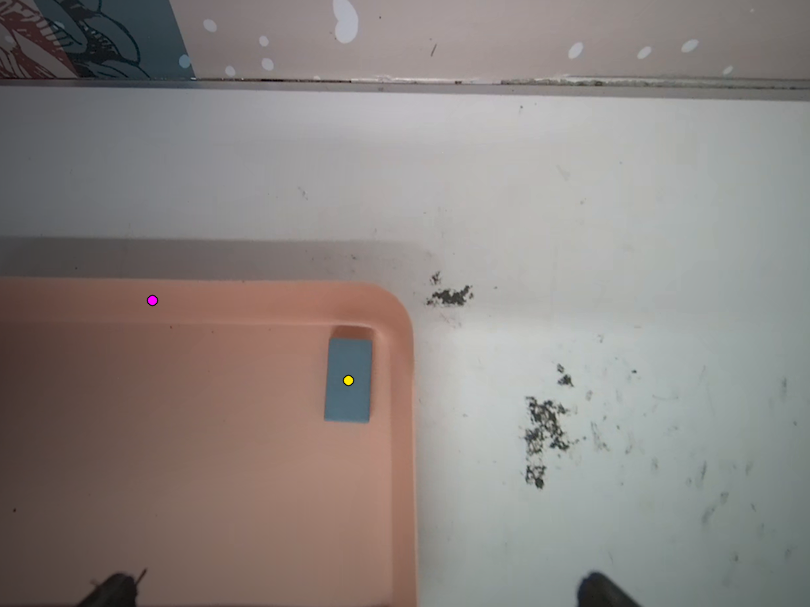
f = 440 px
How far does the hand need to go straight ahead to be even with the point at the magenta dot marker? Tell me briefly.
About 16.6 centimetres along the axis.
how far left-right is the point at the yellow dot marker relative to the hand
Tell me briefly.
Around 0.6 centimetres left.
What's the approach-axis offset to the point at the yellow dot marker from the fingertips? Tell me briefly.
Around 15.0 centimetres forward.
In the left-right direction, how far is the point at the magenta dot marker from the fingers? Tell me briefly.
From here, 11.4 centimetres left.
